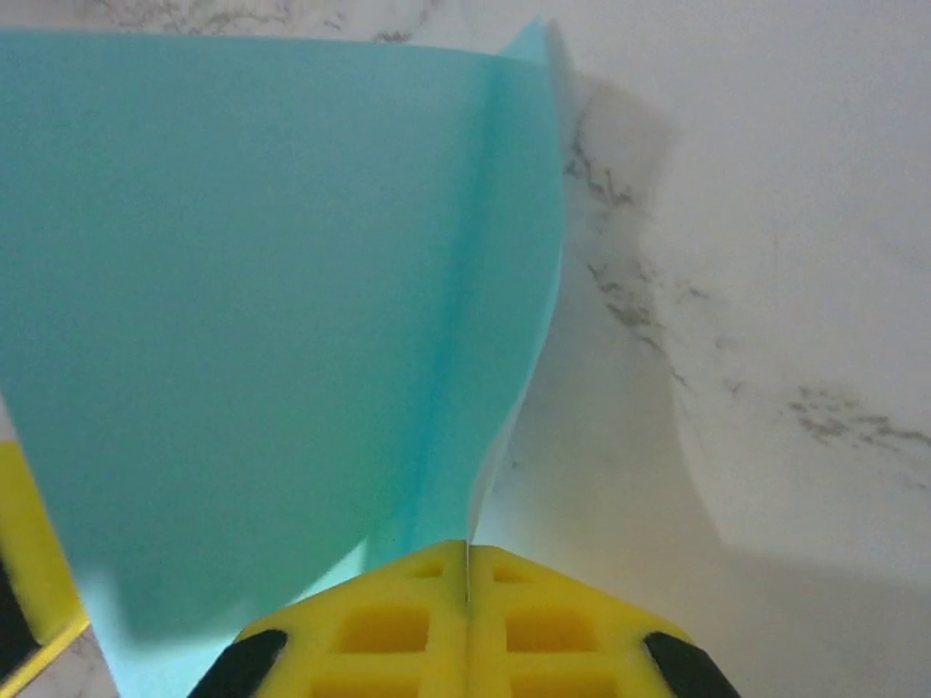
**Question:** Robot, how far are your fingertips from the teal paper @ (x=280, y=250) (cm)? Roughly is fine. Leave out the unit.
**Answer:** 6

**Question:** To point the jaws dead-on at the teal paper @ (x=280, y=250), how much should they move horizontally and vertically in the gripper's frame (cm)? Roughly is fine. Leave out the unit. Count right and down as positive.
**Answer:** [-3, -5]

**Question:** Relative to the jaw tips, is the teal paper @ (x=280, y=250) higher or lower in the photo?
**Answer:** higher

